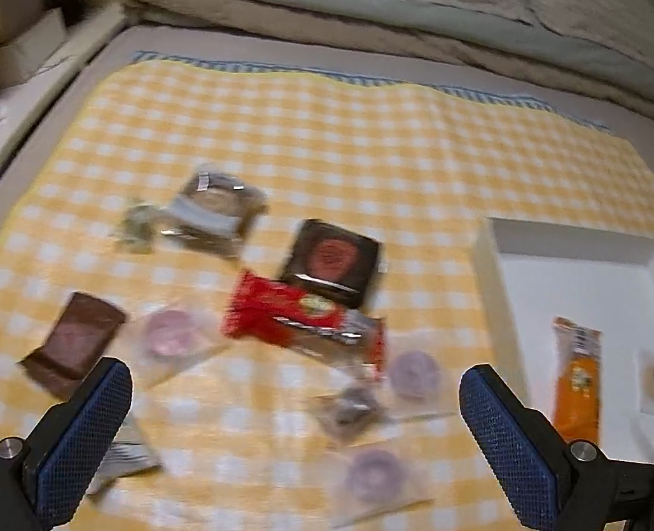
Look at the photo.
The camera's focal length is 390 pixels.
- Point (146, 168) or point (39, 346), farther from camera?
= point (146, 168)
- the depth at point (302, 321)? [meters] Just the number.
= 0.304
- what is distance of point (221, 343) to the camera
[meters] Just the number.
= 0.302
